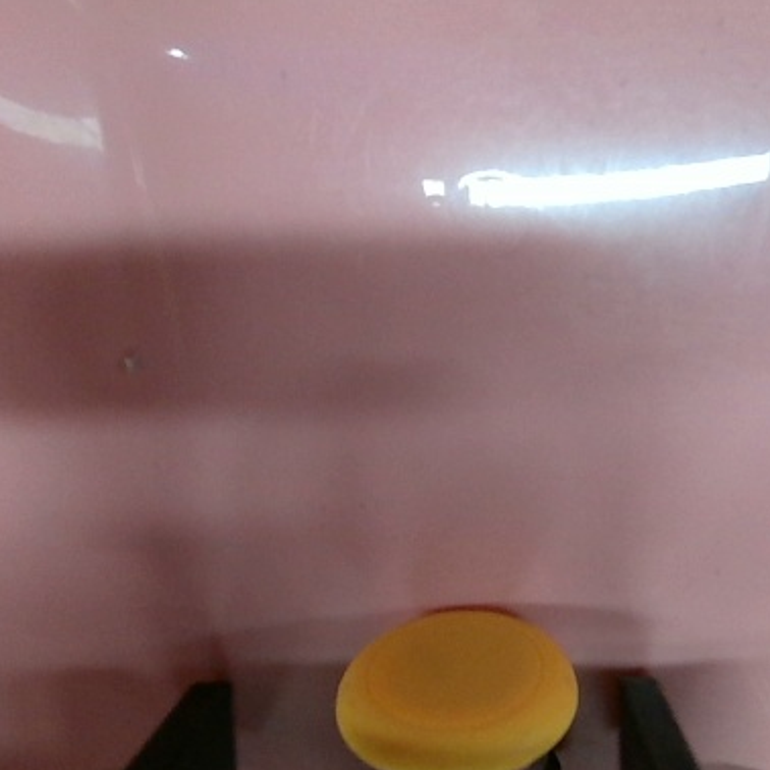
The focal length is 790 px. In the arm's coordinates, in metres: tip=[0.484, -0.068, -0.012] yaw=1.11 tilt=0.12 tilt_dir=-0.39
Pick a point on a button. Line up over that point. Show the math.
Button: pixel (457, 720)
Spot straight below the gripper: (425, 705)
Gap right in the picture ≈ 0.006 m
Gap up in the picture ≈ 0.021 m
Picture right, in the arm's axes = (cos(yaw), sin(yaw)) = (cos(1.11), sin(1.11)) = (0.445, 0.896)
Picture up, in the arm's axes = (-sin(yaw), cos(yaw)) = (-0.896, 0.445)
Move = gap right × picture right + gap up × picture up = 0.006 × (0.445, 0.896) + 0.021 × (-0.896, 0.445) = (-0.016, 0.015) m
Target = tip + move = (0.484, -0.068) + (-0.016, 0.015) = (0.468, -0.053) m
Length of the move = √((-0.016)² + 0.015²) = 0.022 m
Lined up to begin with (within 0.02 m)? 0.022 ≥ 0.02, so no
